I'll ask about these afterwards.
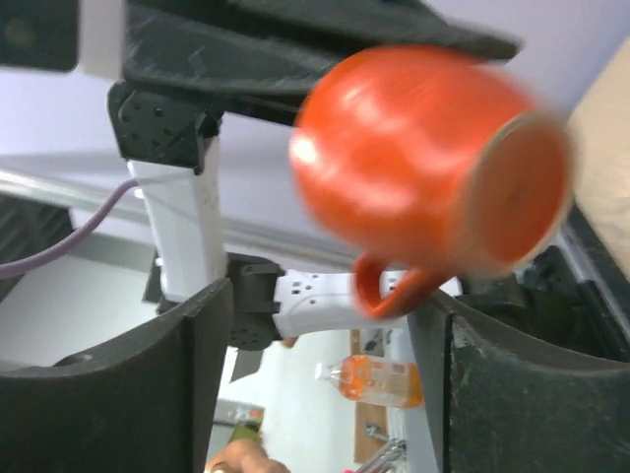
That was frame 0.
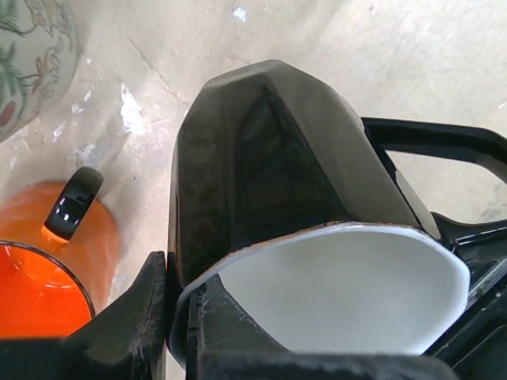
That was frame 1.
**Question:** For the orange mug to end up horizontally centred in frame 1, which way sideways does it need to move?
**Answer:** right

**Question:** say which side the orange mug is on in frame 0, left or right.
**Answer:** right

